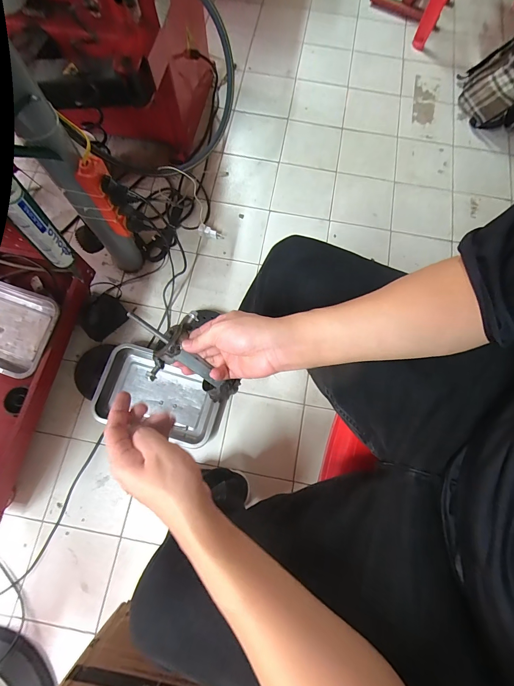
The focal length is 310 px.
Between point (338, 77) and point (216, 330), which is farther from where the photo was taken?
point (338, 77)

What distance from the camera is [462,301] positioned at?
0.923ft

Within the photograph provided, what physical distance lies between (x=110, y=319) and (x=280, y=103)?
1036mm

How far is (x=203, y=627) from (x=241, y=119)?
4.543 ft

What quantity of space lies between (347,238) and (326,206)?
13.1cm

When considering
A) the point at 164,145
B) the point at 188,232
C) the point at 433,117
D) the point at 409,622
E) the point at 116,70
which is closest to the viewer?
the point at 409,622

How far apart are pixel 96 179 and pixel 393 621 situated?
798mm

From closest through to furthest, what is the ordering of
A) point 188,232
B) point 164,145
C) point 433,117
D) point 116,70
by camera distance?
point 116,70 < point 188,232 < point 164,145 < point 433,117

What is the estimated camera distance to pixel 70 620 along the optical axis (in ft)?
2.376

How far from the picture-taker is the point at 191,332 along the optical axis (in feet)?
1.226

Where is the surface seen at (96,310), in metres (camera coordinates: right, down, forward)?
(-0.457, -0.093, 0.879)

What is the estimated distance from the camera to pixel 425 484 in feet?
1.037

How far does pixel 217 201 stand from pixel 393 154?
666mm

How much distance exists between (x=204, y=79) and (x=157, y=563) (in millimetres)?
1418

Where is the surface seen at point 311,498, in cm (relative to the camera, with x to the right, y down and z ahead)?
(6.6, 18.8, 37.5)

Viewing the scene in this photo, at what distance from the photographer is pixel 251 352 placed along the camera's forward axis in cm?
31.1

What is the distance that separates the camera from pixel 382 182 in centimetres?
108.3

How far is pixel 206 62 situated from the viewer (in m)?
1.033

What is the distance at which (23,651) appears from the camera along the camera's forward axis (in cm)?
71.3

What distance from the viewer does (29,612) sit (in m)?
0.730

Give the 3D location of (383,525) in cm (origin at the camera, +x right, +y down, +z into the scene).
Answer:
(12.4, 17.8, 30.2)

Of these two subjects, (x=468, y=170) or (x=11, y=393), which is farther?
(x=468, y=170)
